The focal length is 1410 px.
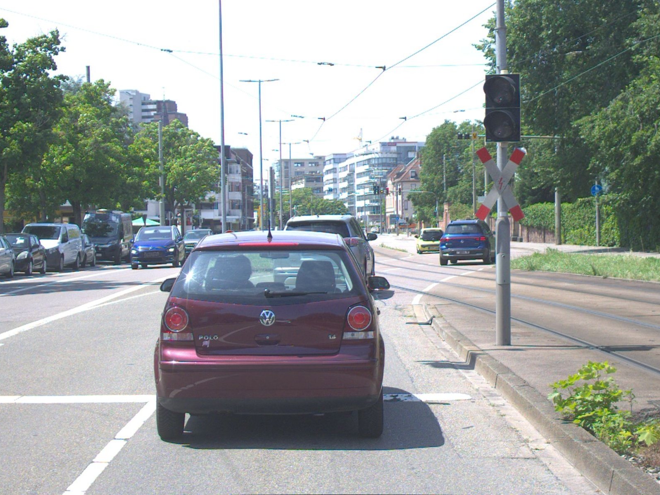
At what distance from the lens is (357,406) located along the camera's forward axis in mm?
9168

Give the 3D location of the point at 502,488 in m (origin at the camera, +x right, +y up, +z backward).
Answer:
(1.01, -1.41, -8.33)

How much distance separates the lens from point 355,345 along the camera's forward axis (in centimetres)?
926

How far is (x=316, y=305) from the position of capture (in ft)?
30.5

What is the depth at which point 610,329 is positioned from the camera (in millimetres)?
18377

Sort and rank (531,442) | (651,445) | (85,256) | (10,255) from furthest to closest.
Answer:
1. (85,256)
2. (10,255)
3. (531,442)
4. (651,445)

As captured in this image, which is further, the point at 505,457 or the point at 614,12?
the point at 614,12

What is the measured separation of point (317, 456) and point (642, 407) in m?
2.41

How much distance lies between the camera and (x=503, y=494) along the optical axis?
8.12 meters

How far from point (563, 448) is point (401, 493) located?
1.88 meters

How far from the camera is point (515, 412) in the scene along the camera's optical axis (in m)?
11.5

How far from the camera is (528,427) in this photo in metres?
10.7

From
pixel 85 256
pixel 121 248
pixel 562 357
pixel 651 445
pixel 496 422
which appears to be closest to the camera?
pixel 651 445

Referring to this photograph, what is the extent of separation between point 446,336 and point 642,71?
40.1 m

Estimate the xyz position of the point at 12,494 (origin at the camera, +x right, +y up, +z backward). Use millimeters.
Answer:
(-1800, -1394, -8033)

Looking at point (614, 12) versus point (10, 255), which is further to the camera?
point (614, 12)

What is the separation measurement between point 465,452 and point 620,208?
60433 mm

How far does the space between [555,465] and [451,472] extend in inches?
29.0

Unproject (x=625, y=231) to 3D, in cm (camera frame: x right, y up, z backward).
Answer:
(1419, 79, -6796)

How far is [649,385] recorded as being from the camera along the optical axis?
39.3ft

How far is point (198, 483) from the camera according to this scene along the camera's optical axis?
8.48 m

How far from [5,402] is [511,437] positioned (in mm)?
4605

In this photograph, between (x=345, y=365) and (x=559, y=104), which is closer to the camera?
(x=345, y=365)
